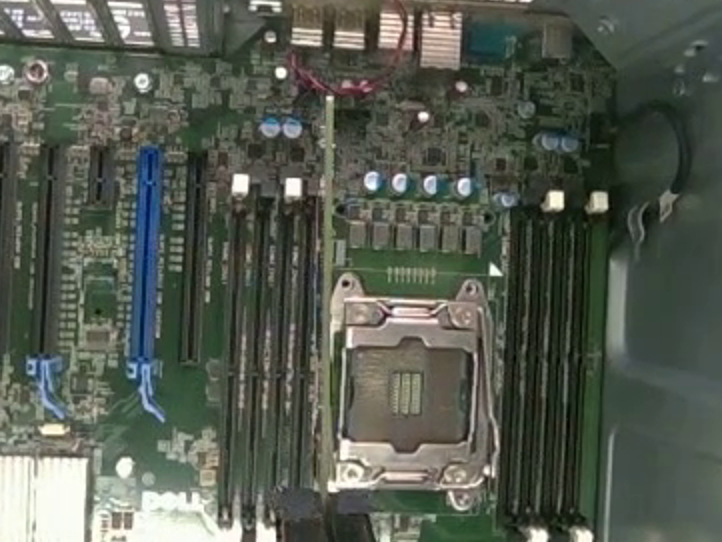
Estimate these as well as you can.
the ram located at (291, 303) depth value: 344mm
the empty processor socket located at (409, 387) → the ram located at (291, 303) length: 64mm
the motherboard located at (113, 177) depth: 329mm
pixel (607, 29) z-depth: 301mm
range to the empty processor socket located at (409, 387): 353mm
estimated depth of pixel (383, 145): 353mm
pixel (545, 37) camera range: 342mm
